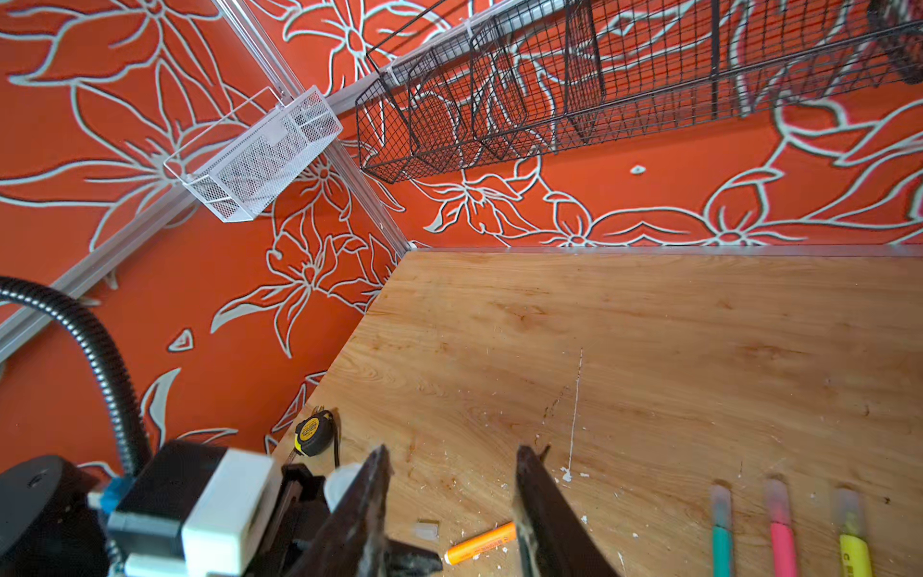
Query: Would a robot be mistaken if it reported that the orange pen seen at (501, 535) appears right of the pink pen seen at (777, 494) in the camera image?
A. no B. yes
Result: B
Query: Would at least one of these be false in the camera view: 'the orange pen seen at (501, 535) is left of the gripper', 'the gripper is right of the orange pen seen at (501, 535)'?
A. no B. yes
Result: B
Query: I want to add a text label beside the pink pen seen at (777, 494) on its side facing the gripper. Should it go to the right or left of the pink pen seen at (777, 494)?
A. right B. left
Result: B
